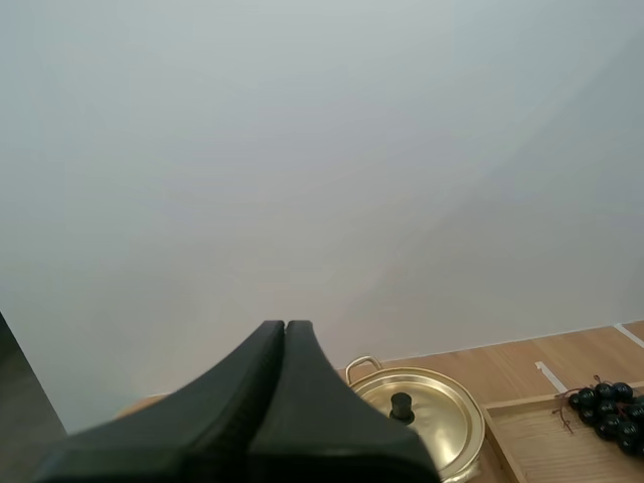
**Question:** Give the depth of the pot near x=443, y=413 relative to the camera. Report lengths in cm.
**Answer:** approx. 43.2 cm

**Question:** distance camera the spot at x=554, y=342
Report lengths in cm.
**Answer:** approx. 62.4 cm

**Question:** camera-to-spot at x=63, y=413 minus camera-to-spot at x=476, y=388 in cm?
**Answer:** approx. 9.0 cm

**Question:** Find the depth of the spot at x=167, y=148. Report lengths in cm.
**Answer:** approx. 50.9 cm

